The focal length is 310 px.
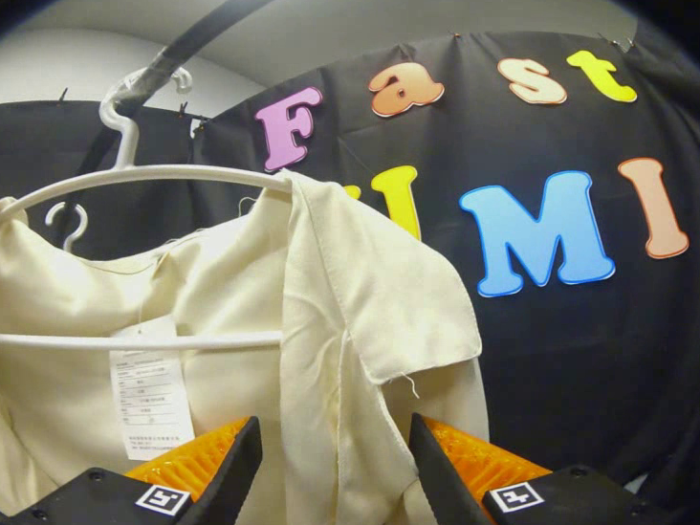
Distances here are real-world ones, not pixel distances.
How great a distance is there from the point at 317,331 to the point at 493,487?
0.10 meters

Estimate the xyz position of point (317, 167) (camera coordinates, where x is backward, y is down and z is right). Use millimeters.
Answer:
(-849, -315, -90)

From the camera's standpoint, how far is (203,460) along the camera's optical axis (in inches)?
3.27

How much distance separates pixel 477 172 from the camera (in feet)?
2.22

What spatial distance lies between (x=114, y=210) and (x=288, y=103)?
0.71 metres

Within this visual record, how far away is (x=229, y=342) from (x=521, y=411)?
0.76 meters

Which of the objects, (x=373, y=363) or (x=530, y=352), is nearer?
(x=373, y=363)

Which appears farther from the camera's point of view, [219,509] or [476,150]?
[476,150]

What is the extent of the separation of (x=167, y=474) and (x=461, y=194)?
2.482 feet

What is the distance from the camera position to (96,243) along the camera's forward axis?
712 mm

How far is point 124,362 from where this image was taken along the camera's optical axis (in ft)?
0.44

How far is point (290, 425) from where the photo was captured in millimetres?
116

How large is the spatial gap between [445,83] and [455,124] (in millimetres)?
176

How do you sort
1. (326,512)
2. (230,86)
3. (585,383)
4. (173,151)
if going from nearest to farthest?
1. (326,512)
2. (585,383)
3. (173,151)
4. (230,86)

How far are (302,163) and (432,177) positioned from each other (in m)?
0.39

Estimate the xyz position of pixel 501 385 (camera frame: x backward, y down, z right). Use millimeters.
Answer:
(-613, 324, 370)

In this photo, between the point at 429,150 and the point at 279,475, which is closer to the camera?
the point at 279,475

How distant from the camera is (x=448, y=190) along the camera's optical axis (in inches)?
27.70

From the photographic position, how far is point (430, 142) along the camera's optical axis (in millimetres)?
725

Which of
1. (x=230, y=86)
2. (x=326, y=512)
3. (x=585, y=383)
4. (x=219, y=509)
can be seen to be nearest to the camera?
(x=219, y=509)

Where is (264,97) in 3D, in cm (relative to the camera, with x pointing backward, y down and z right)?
(-95.3, -71.1, -30.3)

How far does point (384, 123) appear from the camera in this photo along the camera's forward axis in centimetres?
77.8

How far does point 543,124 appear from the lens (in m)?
0.60
